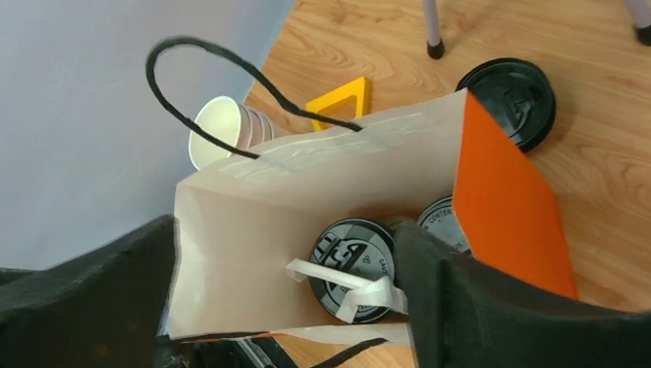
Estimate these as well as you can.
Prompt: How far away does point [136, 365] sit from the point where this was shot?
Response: 11.1 centimeters

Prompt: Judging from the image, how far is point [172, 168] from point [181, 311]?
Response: 49.8 centimeters

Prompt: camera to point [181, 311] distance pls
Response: 28.2 centimeters

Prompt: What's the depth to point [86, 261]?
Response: 9.7 centimeters

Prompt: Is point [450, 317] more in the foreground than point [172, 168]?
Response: yes

